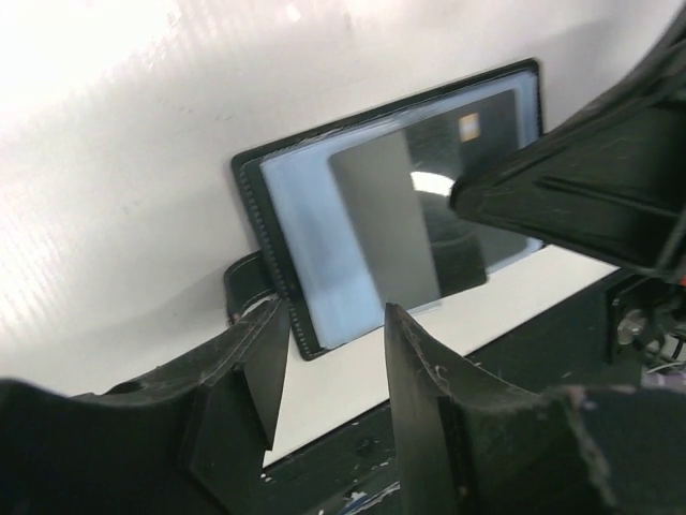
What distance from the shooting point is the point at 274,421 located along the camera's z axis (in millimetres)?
122

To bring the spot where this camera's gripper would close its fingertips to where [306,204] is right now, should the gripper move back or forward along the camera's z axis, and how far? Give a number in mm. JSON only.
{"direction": "forward", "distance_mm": 31}

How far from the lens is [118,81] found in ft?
0.46

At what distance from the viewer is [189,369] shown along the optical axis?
0.08 m

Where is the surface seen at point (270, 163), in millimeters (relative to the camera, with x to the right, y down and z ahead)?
(-31, -39, 169)

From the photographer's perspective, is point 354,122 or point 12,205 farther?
point 354,122

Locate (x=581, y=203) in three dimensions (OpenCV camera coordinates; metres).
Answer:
(0.093, -0.023, 0.165)

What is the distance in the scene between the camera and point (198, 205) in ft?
0.54

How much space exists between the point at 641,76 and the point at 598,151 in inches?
1.09

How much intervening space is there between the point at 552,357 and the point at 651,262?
158 mm

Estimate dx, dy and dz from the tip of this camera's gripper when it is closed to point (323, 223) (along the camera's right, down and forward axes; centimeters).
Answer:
(-0.6, -3.3, 3.5)

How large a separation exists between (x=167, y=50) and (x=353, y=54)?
7.0 centimetres

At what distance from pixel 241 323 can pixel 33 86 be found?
10.3 cm

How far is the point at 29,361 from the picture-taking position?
158 mm

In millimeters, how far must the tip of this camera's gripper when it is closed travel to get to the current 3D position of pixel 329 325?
57

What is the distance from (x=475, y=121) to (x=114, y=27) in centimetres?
15.0

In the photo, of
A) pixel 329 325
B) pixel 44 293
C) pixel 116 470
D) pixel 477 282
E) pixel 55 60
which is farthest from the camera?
pixel 477 282

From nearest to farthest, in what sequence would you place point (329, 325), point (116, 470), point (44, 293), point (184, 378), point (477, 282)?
point (116, 470), point (184, 378), point (44, 293), point (329, 325), point (477, 282)

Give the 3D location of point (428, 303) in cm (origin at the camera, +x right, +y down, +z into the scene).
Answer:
(4.2, 2.2, 22.2)

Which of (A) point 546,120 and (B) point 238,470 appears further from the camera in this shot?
(A) point 546,120

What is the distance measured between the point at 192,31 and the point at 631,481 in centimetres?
16.7

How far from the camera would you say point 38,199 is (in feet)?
0.47

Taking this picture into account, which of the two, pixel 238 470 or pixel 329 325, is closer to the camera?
pixel 238 470

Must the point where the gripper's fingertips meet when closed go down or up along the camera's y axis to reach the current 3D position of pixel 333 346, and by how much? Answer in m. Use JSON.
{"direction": "down", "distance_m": 0.026}

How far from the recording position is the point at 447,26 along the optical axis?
18.2 centimetres

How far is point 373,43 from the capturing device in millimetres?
172

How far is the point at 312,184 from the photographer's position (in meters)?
0.18
